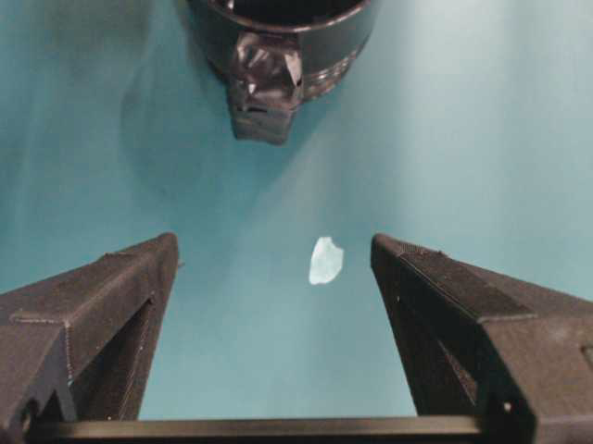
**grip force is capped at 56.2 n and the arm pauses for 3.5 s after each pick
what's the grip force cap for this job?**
56.2 n

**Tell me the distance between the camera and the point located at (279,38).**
17.0 centimetres

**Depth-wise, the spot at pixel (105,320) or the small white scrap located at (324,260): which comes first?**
The spot at pixel (105,320)

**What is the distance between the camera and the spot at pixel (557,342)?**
9.0 centimetres

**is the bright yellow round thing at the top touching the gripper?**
the round thing at the top is black, not yellow, and it isn't touching the gripper.

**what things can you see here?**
a dark round object, a small white piece, gripper fingers, a bluish surface

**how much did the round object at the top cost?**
can't tell from the photo

